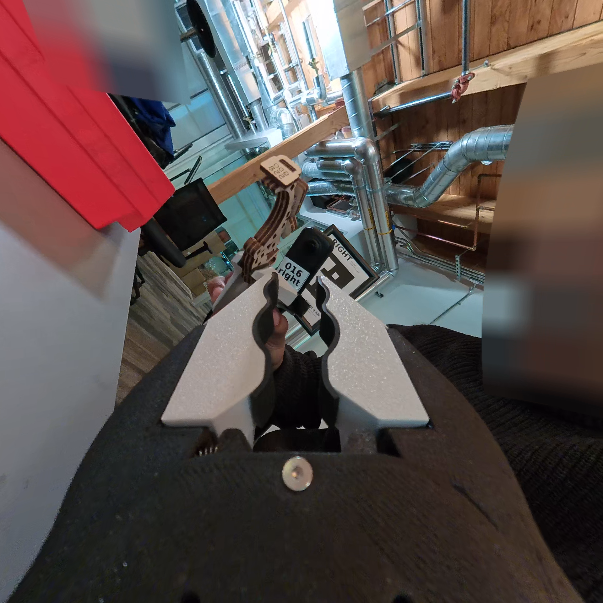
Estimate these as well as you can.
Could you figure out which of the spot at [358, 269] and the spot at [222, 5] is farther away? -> the spot at [222, 5]
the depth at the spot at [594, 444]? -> 21.0 centimetres
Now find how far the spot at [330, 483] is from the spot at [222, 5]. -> 583.8 centimetres
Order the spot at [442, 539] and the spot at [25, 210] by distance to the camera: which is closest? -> the spot at [442, 539]
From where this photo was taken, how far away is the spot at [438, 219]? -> 284.7 centimetres
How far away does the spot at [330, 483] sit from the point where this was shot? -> 4.9 centimetres
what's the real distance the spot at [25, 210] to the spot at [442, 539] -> 30.5 centimetres
